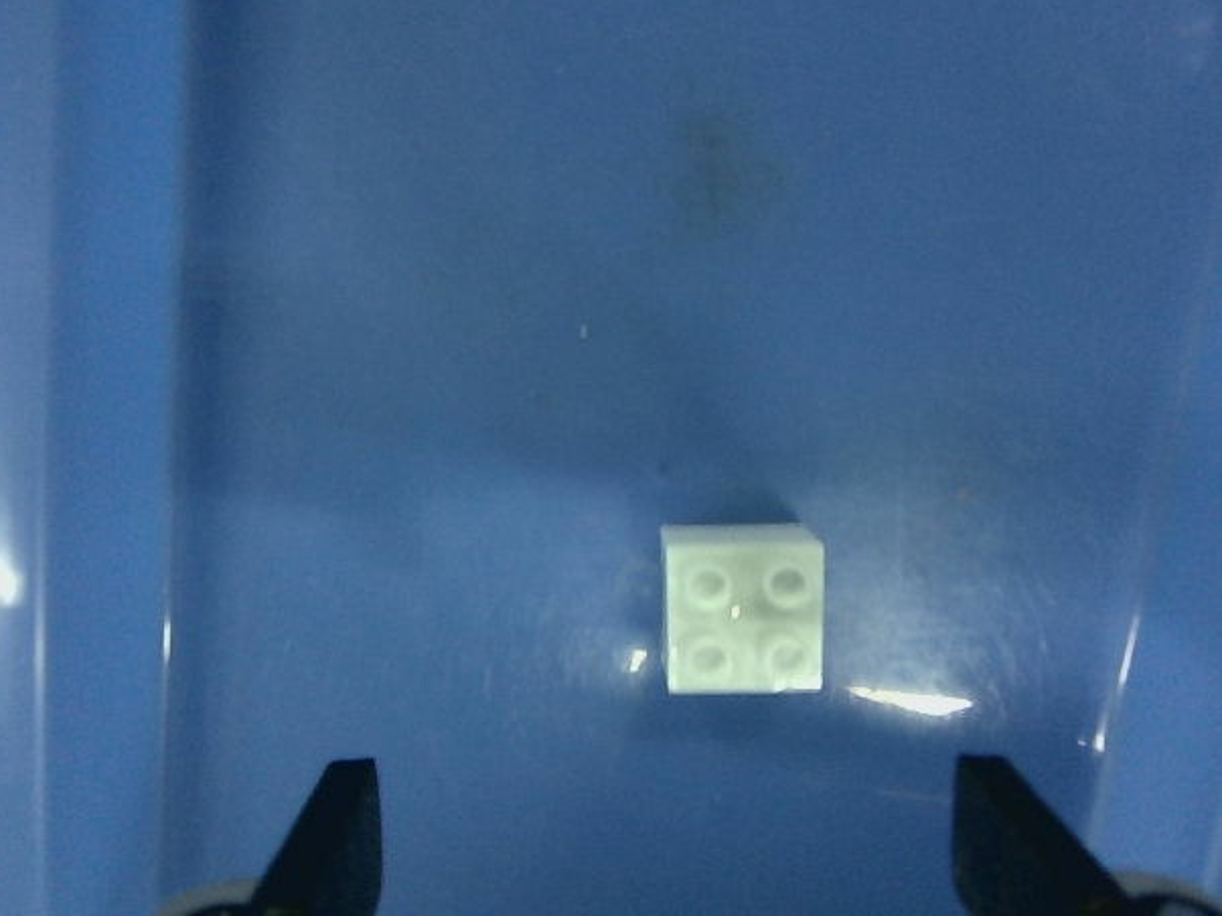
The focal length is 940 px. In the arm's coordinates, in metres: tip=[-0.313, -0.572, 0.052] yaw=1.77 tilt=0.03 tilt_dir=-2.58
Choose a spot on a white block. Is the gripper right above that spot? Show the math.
White block: pixel (742, 582)
Going straight down, the gripper lands at: (654, 655)
Gap right in the image ≈ 0.019 m
Gap up in the image ≈ 0.022 m
Image right, in the arm's axes = (cos(yaw), sin(yaw)) = (cos(1.77), sin(1.77)) = (-0.198, 0.980)
Image up, in the arm's axes = (-sin(yaw), cos(yaw)) = (-0.980, -0.198)
Move = gap right · image right + gap up · image up = 0.019 · (-0.198, 0.980) + 0.022 · (-0.980, -0.198) = (-0.025, 0.014) m
New position = tip + move = (-0.313, -0.572) + (-0.025, 0.014) = (-0.338, -0.558) m
Length of the move = √((-0.025)² + 0.014²) = 0.029 m
Lined up (within 0.02 m)? 0.029 ≥ 0.02, so no
